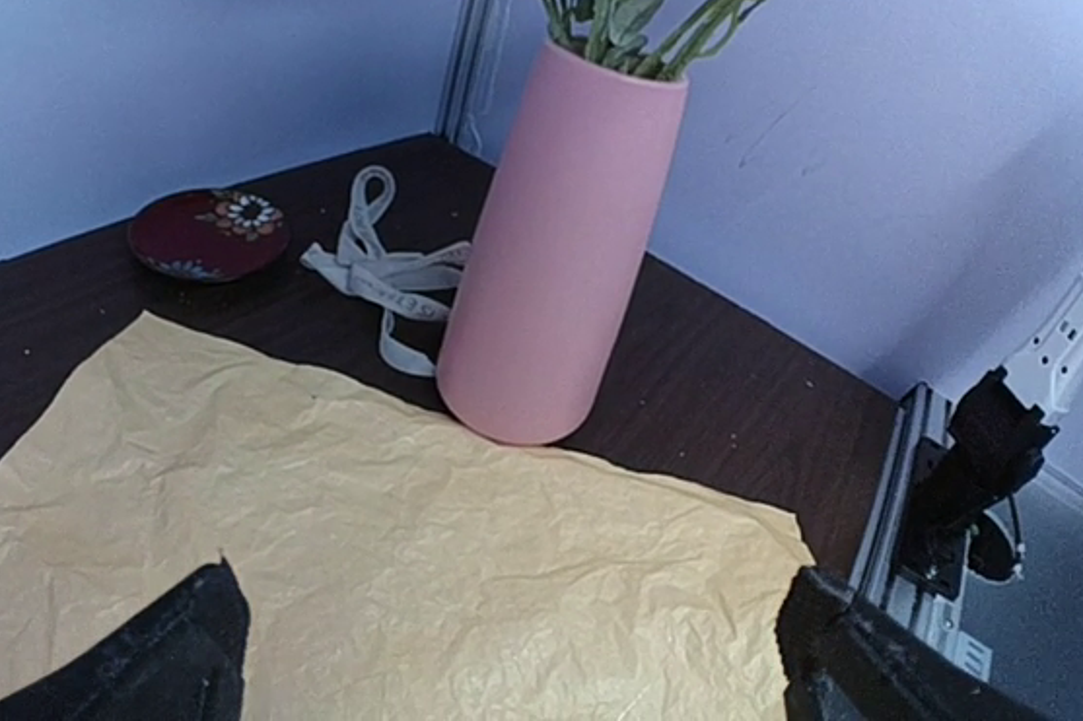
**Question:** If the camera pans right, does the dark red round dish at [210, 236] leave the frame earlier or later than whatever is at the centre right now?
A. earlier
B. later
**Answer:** A

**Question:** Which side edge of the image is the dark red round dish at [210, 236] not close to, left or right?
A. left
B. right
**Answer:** B

